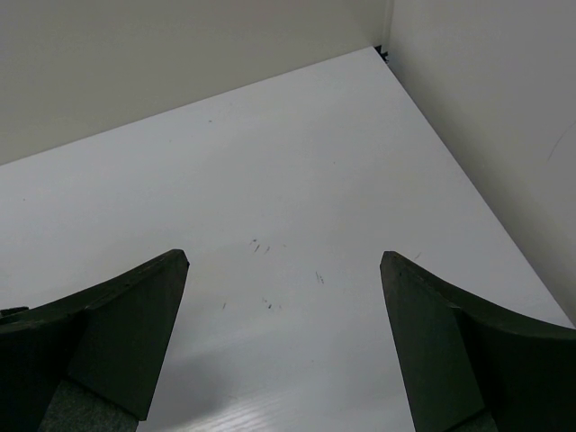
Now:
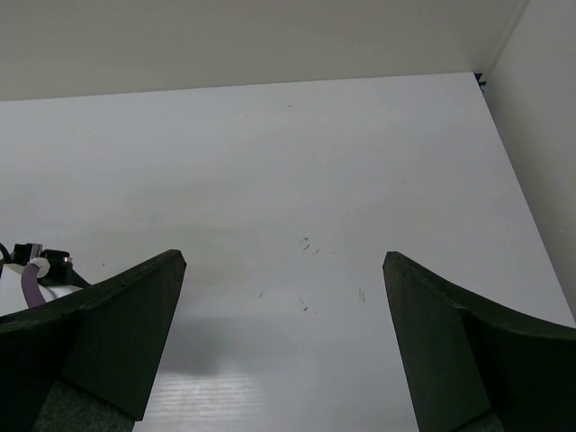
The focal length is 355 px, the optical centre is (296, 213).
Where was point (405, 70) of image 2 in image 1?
[311, 60]
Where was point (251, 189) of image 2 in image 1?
[192, 208]
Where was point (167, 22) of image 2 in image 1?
[65, 70]
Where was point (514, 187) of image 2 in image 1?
[435, 140]
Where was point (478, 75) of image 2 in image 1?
[378, 47]
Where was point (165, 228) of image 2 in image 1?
[115, 269]
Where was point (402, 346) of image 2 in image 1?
on the gripper
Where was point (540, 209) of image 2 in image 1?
[464, 153]
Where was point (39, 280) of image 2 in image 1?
moved
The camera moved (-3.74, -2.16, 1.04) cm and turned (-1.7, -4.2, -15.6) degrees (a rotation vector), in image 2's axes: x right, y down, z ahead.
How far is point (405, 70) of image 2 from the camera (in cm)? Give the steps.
Same point in image 1: (311, 60)
Lens distortion: small
Corrected for the turn = (311, 60) rotated by (1.7, 4.2, 15.6) degrees = (380, 59)
Parallax in x = 380 − 405 = -25 px
Pixels from centre = 380 − 296 = 84 px
Depth = (focal length × move right − pixels from centre × move ahead) / parallax = (355 × (-3.74) − 84 × 1.04) / (-25) = (-1327.7 − 87.36) / (-25) = -1415.06 / (-25) = 56.6 cm
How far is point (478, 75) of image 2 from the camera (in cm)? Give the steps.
Same point in image 1: (378, 47)
Lens distortion: small
Corrected for the turn = (378, 47) rotated by (1.7, 4.2, 15.6) degrees = (452, 63)
Parallax in x = 452 − 478 = -26 px
Pixels from centre = 452 − 296 = 156 px
Depth = (focal length × move right − pixels from centre × move ahead) / parallax = (355 × (-3.74) − 156 × 1.04) / (-26) = (-1327.7 − 162.24) / (-26) = -1489.94 / (-26) = 57.3 cm
